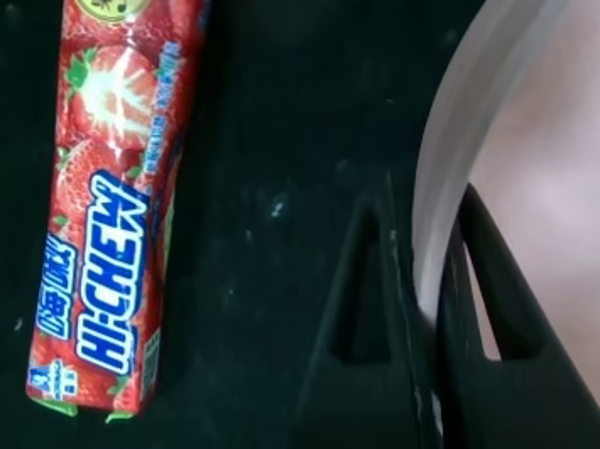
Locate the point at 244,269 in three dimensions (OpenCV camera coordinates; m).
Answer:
(-0.015, 0.012, 0.157)

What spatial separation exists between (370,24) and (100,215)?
0.08 m

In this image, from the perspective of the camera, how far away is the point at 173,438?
0.17 metres

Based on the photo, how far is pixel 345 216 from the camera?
15.3 centimetres

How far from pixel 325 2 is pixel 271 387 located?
11.0cm

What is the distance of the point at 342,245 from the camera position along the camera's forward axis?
0.15m

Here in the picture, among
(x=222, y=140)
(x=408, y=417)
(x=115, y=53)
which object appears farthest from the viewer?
(x=222, y=140)

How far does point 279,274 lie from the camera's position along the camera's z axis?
0.517 feet

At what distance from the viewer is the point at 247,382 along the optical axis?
16.6 centimetres

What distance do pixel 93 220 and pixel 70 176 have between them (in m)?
0.01

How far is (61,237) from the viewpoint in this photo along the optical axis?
0.14 m

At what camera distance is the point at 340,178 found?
5.91 inches

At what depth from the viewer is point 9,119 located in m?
0.14

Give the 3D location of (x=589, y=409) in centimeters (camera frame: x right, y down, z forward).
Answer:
(3.7, 2.4, 6.6)

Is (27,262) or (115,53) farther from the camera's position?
(27,262)

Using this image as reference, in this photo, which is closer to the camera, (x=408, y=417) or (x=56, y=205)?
(x=408, y=417)
